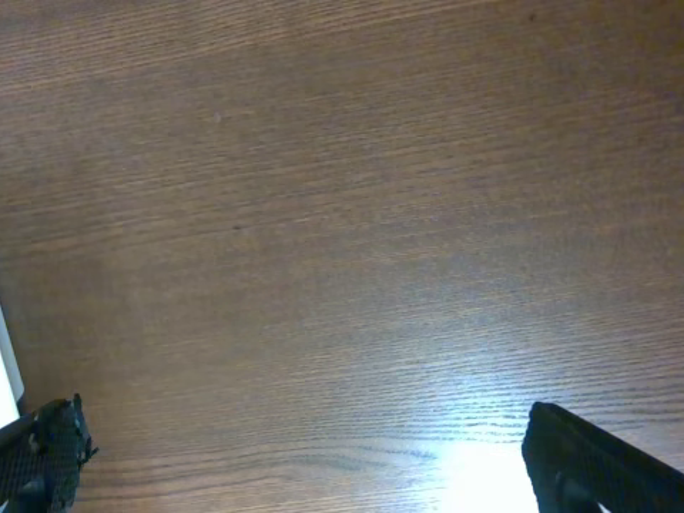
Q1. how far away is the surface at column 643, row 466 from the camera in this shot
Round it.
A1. 7 cm

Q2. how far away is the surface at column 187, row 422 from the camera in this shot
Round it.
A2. 30 cm

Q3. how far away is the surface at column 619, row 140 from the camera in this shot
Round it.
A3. 29 cm

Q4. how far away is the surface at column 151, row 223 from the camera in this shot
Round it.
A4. 29 cm

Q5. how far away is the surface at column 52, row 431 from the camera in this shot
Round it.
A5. 8 cm

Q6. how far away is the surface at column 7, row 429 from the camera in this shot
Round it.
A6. 7 cm

